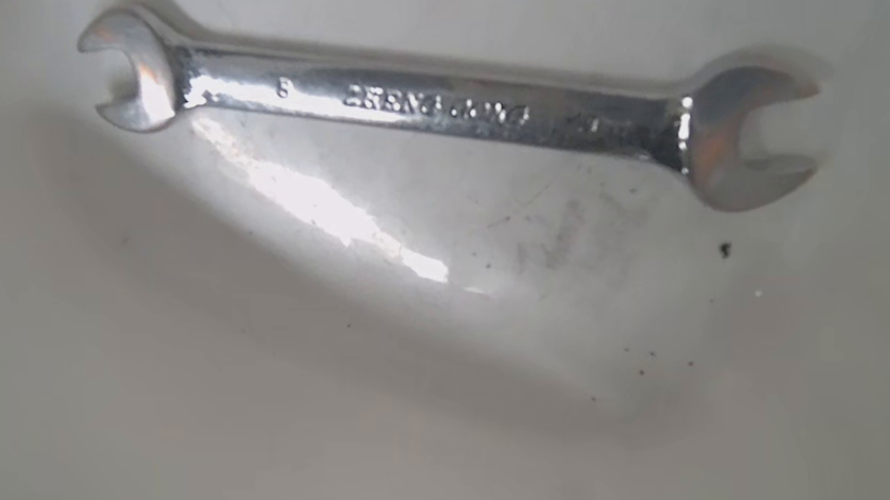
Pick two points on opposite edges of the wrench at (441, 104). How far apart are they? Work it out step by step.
Actual span ≈ 10.2 cm
Endpoints: (130, 76), (742, 132)
Span in pixels = √((742 - 130)² + (132 - 76)²) = 615 px
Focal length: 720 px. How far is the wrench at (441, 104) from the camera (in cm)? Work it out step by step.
Distance from the camera = focal length × actual span / span in pixels = 720 × 10.2 / 615 = 11.9 cm
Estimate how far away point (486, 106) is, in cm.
11.8
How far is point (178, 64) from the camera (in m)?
0.122
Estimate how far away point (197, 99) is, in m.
0.124
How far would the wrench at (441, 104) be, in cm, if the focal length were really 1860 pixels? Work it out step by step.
Distance from the camera = focal length × actual span / span in pixels = 1860 × 10.2 / 615 = 30.8 cm
